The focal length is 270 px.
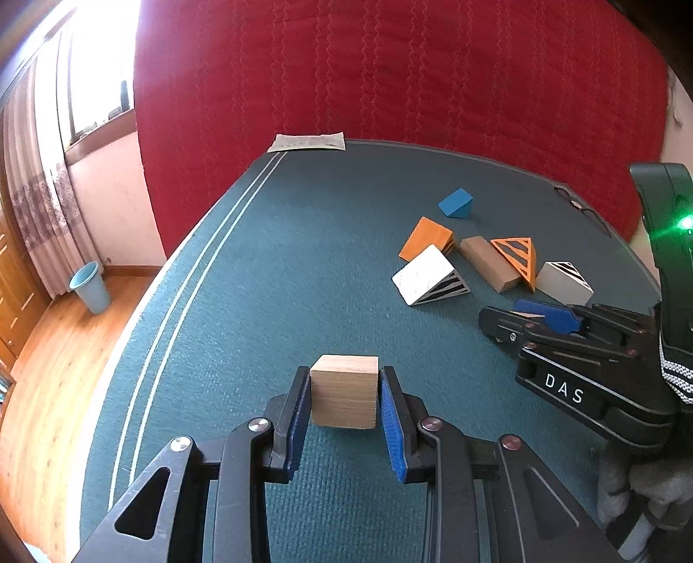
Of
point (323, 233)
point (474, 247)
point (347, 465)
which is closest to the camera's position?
point (347, 465)

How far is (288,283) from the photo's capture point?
0.194 metres

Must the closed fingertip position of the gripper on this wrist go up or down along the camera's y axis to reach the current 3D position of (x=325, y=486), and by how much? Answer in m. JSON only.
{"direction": "down", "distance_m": 0.050}

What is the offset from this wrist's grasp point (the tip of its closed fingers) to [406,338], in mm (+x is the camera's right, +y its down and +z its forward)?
(37, -14, 34)

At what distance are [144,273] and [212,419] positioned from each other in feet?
5.203

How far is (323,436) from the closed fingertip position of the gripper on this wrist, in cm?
3.4

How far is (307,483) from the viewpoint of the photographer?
0.344 feet

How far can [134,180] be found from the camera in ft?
2.881

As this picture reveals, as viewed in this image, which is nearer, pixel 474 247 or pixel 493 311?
pixel 493 311

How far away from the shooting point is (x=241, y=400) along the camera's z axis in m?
0.131

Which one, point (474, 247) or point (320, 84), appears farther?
point (320, 84)

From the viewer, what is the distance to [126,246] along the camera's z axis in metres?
1.123

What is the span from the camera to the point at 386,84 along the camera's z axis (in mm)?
425

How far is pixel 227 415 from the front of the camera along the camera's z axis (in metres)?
0.124

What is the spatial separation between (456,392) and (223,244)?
225 mm

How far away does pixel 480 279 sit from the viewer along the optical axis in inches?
8.15

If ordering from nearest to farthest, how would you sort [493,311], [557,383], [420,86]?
[557,383] < [493,311] < [420,86]

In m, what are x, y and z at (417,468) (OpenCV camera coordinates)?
(0.020, 0.047, 0.065)

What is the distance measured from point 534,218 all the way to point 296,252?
339 mm

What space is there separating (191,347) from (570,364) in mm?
202

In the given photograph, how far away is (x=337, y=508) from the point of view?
9.7 centimetres

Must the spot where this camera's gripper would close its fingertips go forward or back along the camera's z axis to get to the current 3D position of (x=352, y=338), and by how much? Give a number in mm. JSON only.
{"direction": "forward", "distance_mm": 33}

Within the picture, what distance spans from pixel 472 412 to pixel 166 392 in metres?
0.179

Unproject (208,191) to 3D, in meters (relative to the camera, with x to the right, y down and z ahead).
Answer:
(-0.377, -0.307, 0.605)

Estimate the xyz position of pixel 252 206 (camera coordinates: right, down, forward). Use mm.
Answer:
(-108, -111, 276)

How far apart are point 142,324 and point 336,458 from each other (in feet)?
0.551

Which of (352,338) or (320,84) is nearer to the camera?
(352,338)
